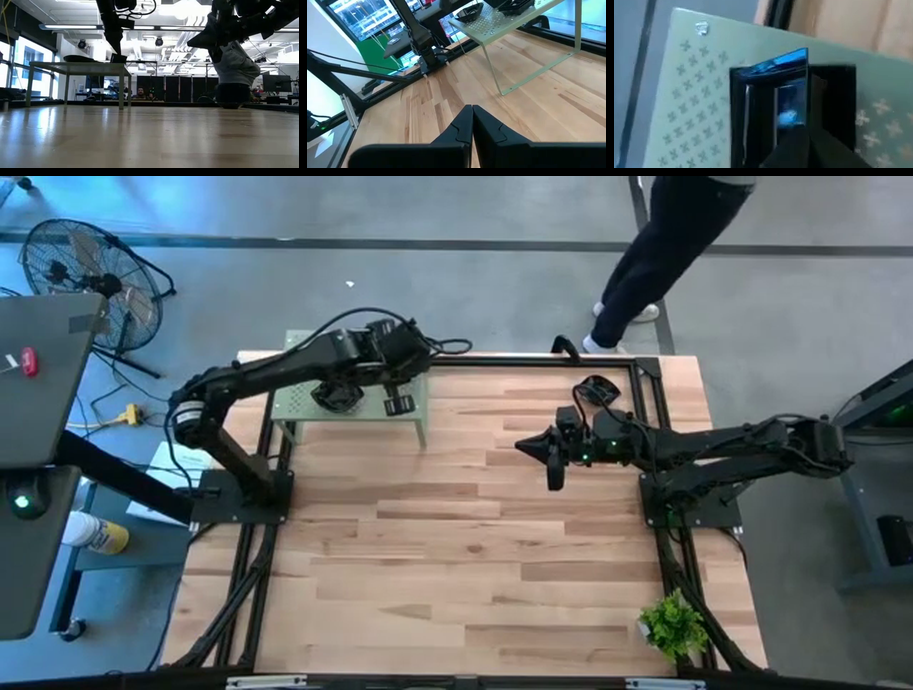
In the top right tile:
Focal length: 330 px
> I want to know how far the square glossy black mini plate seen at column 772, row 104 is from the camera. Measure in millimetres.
approximately 153 mm
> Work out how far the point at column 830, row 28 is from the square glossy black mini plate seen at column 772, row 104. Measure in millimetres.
approximately 185 mm
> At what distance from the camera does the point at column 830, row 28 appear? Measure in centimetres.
approximately 31.5 cm
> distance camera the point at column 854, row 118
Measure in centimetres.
approximately 14.2 cm
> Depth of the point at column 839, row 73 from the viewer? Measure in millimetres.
approximately 144 mm
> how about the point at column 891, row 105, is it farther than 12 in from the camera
no
